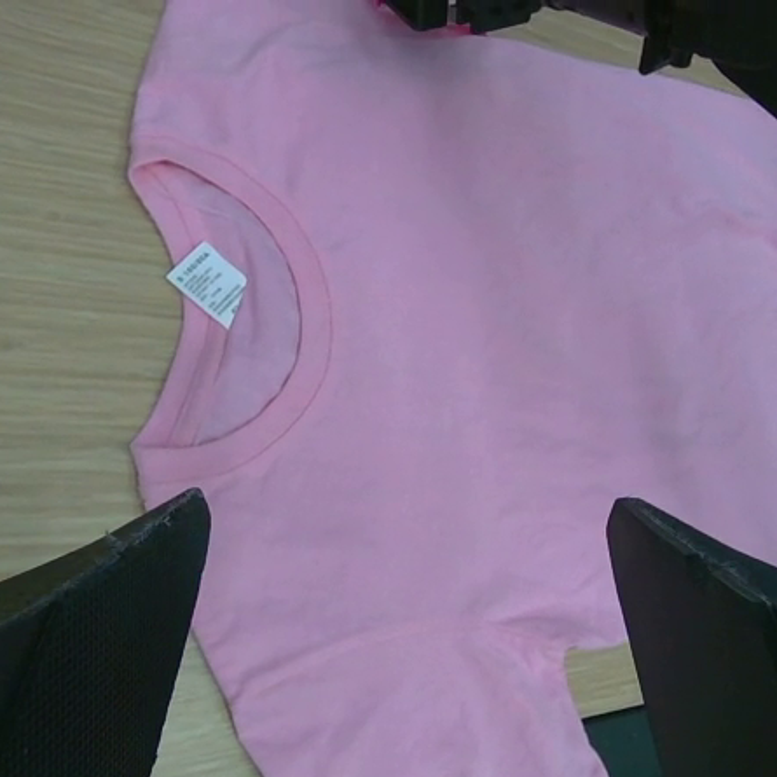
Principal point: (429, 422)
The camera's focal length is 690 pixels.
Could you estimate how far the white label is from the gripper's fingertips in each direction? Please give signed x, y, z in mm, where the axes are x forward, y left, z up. (220, 118, 96)
